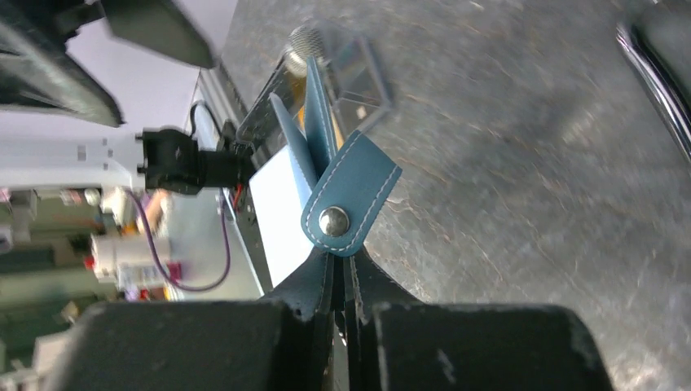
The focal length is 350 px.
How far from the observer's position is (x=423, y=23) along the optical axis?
0.995 ft

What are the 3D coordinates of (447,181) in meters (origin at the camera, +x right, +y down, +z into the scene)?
(0.084, -0.013, 0.284)

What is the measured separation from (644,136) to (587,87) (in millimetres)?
42

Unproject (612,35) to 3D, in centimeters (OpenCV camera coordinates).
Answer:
(15.5, -9.3, 20.1)

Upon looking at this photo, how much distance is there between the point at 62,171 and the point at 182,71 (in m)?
0.40

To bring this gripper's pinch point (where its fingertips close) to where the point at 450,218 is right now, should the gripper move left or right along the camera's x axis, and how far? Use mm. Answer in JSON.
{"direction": "right", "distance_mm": 87}

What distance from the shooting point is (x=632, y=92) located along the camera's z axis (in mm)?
194

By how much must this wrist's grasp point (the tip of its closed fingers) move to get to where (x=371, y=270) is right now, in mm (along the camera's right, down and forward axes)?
(9, 3, -52)

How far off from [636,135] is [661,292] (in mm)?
85

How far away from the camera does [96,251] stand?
2.624 feet

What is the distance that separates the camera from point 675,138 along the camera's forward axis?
180 millimetres

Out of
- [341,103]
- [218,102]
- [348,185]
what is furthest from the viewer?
[218,102]

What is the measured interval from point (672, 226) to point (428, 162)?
16.1 centimetres

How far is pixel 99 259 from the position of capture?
0.80 metres

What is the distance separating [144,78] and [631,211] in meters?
0.81

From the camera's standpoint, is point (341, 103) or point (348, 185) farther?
point (341, 103)

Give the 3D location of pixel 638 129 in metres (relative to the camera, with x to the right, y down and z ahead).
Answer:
(0.162, -0.037, 0.192)

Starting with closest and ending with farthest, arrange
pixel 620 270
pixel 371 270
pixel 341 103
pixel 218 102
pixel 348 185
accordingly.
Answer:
pixel 371 270 → pixel 348 185 → pixel 620 270 → pixel 341 103 → pixel 218 102

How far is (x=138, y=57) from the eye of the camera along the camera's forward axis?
26.74 inches

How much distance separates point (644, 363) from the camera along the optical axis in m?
0.19

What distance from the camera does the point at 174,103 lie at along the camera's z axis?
2.556 feet

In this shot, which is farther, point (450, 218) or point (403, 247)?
point (403, 247)

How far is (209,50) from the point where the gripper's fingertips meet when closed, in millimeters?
115

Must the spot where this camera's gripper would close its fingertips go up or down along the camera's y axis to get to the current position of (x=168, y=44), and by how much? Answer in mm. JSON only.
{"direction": "up", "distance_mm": 96}

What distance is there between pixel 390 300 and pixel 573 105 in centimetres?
20.7

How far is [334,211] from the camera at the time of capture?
0.11 meters

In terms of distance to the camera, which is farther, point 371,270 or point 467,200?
point 467,200
